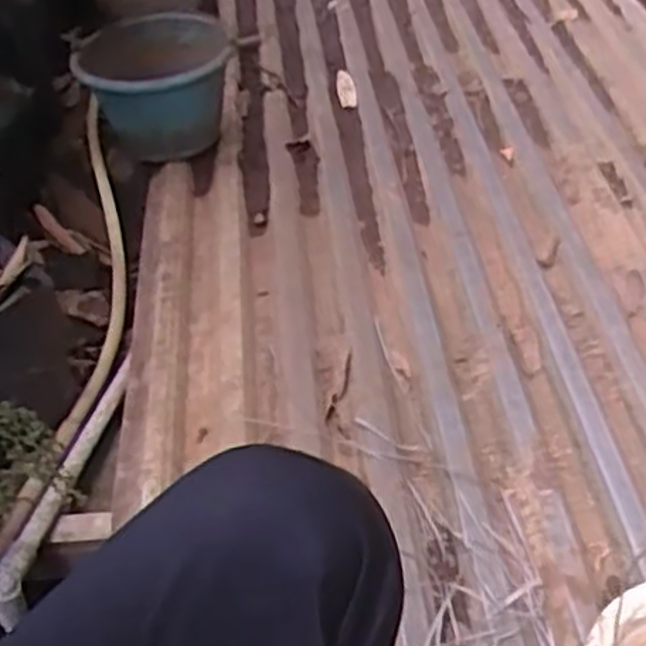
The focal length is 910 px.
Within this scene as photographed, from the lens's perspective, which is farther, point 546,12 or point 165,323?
point 546,12

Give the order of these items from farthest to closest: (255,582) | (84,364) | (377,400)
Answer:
(84,364), (377,400), (255,582)

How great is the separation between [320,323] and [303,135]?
1.395ft

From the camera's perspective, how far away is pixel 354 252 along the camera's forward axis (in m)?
1.266

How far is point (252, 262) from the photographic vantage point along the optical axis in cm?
127.1

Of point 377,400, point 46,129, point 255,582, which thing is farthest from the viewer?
point 46,129

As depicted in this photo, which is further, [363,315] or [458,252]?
[458,252]

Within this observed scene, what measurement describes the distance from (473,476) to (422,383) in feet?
0.476

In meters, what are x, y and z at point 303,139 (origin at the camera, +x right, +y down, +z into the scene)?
(-0.031, -0.291, 1.449)

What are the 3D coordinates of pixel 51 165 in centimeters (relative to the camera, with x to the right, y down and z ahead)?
(-40.0, -23.3, 133.4)

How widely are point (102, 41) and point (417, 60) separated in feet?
1.914

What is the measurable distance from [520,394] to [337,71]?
74.3 cm

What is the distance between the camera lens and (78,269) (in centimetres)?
133.7

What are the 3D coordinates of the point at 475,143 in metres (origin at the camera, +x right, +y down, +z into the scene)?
(0.248, -0.293, 1.498)

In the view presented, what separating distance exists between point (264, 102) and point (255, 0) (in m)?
0.471

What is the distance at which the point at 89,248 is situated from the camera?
1347mm

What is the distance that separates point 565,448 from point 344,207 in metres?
0.522

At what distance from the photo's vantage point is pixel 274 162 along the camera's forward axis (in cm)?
140.7

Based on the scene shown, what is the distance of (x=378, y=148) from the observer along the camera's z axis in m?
1.471

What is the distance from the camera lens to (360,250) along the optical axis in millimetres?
1271

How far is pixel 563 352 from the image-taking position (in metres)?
1.137

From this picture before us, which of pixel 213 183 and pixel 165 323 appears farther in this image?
pixel 213 183

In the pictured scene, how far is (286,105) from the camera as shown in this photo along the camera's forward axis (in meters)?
1.513
